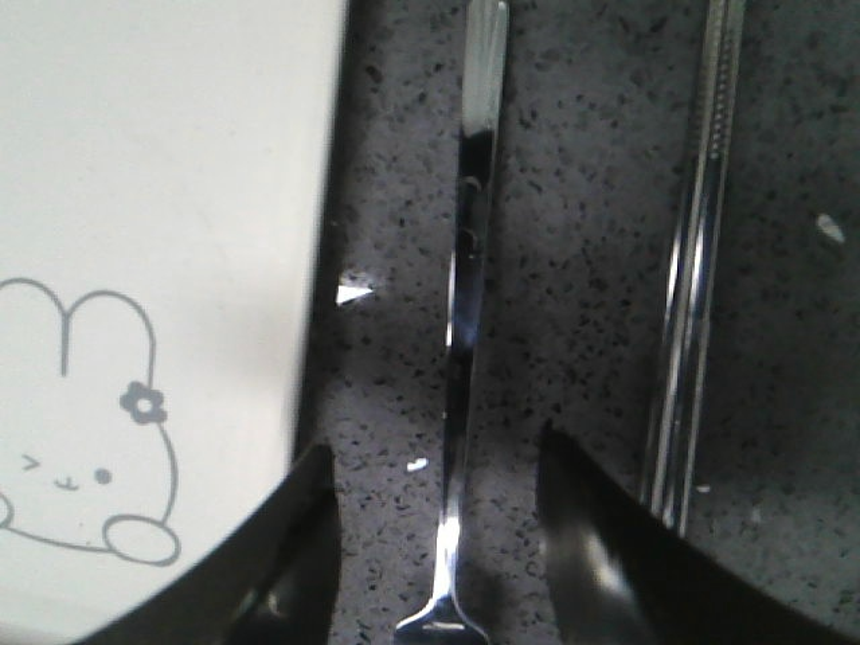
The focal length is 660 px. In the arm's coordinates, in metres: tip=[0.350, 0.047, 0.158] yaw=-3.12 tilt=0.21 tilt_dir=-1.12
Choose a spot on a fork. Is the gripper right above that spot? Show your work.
Fork: pixel (440, 624)
Going straight down, the gripper lands at: (456, 407)
Error right in the image ~ -0.005 m
Error up in the image ~ -0.056 m
Image right, in the arm's axes = (cos(yaw), sin(yaw)) = (cos(-3.12), sin(-3.12)) = (-1.000, -0.022)
Image up, in the arm's axes = (-sin(yaw), cos(yaw)) = (0.022, -1.000)
Move = error right * image right + error up * image up = -0.005 * (-1.000, -0.022) + (-0.056) * (0.022, -1.000) = (0.004, 0.056) m
Target = tip + move = (0.350, 0.047) + (0.004, 0.056) = (0.354, 0.103) m
Length of the move = sqrt(0.004**2 + 0.056**2) = 0.056 m
Lined up (within 0.02 m)? 0.056 >= 0.02, so no
